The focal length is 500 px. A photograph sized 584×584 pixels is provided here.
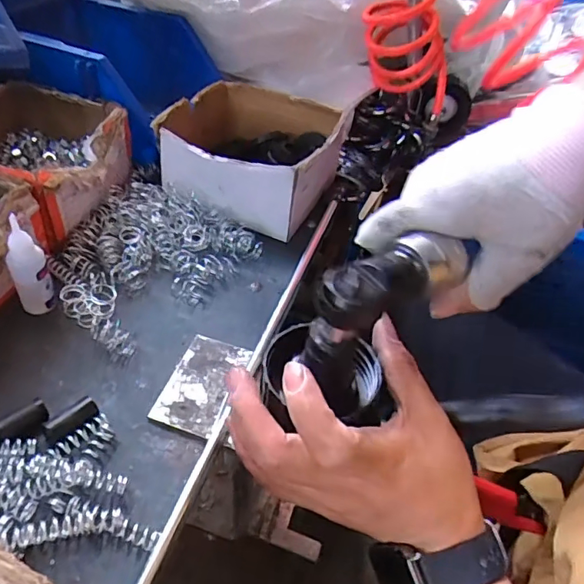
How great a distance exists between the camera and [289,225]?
433mm

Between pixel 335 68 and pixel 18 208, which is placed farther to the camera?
pixel 335 68

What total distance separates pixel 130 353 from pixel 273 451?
0.15 meters

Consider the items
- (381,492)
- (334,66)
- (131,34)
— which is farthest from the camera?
(334,66)

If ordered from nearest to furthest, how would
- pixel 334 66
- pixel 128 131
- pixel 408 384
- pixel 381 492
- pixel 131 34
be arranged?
pixel 381 492 < pixel 408 384 < pixel 128 131 < pixel 131 34 < pixel 334 66

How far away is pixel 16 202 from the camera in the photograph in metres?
0.33

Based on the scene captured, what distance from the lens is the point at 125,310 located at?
1.216 ft

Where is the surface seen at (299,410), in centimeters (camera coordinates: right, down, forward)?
(0.2, 5.1, 22.0)

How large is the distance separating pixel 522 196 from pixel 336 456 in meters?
0.15

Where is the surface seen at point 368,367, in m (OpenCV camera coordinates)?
(0.042, 0.043, 0.292)

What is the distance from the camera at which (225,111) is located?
0.48 m

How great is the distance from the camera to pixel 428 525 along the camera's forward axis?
26.1 centimetres

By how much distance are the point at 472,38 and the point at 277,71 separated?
0.663ft

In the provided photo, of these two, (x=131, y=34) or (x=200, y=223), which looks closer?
(x=200, y=223)

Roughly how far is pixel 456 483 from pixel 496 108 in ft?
1.78

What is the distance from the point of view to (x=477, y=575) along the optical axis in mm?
263

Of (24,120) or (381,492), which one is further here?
(24,120)

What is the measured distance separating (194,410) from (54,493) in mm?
92

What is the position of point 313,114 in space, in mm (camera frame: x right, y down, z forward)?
(19, -172, 481)

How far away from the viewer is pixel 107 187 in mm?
418

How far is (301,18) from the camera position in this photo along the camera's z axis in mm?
475

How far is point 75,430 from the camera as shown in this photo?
287 mm

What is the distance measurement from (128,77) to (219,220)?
0.871ft
